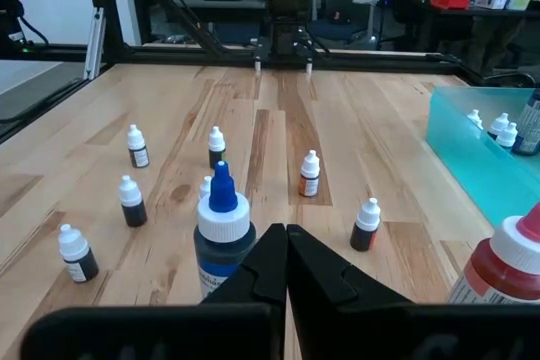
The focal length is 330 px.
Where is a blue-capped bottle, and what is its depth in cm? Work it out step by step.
Pixel: (224, 231)
Edge pixels: (194, 231), (251, 223)
Apparent span = √((251 - 194)² + (231 - 223)²) = 58 px
Actual span ≈ 3.1 cm
Depth = focal length × actual span / apparent span = 330 × 3.1 / 58 = 17.6 cm
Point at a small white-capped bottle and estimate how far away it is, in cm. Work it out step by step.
Pixel: (310, 169)
Edge pixels: (307, 196), (312, 150)
Apparent span = √((312 - 307)² + (196 - 150)²) = 46 px
Actual span ≈ 4.7 cm
Depth = focal length × actual span / apparent span = 330 × 4.7 / 46 = 33.7 cm
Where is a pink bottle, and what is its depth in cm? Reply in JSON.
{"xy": [508, 276], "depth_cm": 15.6}
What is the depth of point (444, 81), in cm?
65.3
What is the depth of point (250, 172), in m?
0.368
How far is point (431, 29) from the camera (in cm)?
228.1
